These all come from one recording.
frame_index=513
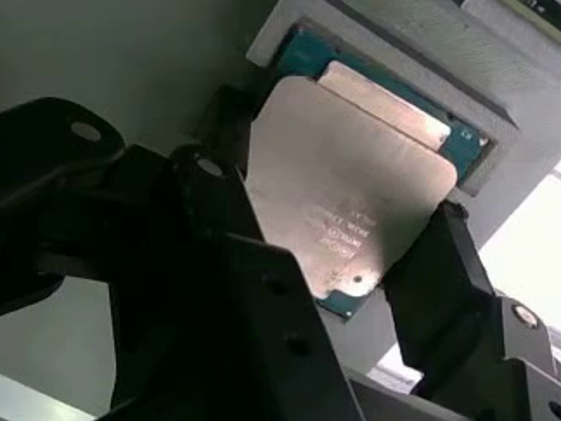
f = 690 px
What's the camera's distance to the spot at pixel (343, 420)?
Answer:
7.1 centimetres.
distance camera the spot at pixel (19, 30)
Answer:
14.5 centimetres.
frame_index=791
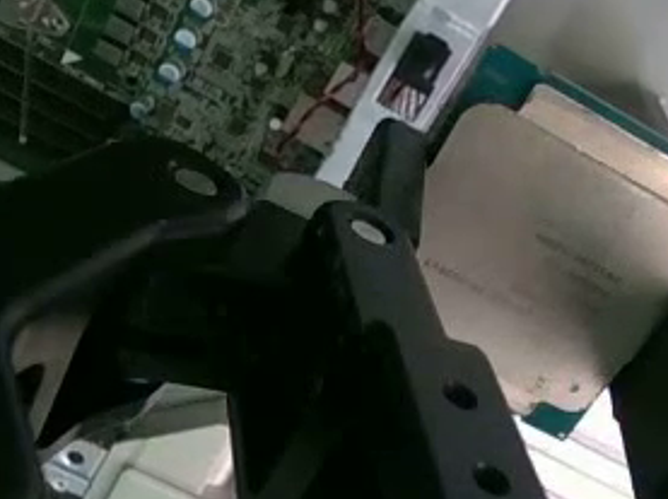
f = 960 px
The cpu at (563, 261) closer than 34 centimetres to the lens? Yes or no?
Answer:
Yes.
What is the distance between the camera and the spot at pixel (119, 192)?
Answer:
9.9 centimetres.
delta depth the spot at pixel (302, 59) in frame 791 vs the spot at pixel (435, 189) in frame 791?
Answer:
23.6 centimetres.
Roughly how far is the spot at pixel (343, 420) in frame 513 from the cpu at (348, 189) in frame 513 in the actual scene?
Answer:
7.3 centimetres.
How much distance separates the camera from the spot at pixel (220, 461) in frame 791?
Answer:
27.6 centimetres.
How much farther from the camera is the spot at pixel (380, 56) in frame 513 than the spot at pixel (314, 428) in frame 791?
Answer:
4.1 centimetres.
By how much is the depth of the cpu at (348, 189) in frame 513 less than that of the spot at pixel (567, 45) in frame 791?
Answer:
22.7 centimetres.
